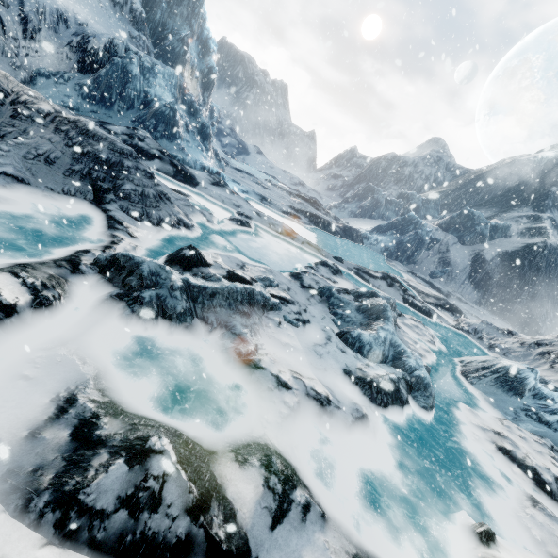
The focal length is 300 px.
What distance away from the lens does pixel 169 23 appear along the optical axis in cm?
3223

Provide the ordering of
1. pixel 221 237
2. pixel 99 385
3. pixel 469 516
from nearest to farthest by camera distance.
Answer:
1. pixel 99 385
2. pixel 469 516
3. pixel 221 237

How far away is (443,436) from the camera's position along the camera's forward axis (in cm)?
727

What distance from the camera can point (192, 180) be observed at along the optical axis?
16417mm

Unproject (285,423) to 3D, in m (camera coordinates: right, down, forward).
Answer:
(0.09, 2.28, 4.74)

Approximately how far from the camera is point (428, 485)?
18.1 feet

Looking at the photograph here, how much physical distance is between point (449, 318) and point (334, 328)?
15297 mm

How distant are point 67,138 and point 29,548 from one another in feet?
33.1

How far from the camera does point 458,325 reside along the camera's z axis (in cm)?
1915

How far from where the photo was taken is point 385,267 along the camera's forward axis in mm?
29183

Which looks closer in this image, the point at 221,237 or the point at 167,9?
the point at 221,237

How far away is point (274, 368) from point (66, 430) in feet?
11.0

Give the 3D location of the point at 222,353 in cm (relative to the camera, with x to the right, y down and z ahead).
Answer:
(-101, 135, 540)

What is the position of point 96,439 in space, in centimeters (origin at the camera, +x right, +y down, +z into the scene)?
(-176, 155, 285)

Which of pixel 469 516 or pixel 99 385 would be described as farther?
pixel 469 516

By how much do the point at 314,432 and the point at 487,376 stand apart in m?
8.77

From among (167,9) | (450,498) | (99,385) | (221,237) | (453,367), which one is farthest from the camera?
(167,9)

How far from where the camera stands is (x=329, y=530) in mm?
3489

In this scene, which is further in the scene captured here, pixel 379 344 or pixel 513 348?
pixel 513 348

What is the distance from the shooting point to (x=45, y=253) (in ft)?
18.4

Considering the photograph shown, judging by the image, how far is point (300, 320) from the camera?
26.1 ft

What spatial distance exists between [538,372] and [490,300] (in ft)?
95.5

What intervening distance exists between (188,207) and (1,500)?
10.8 m
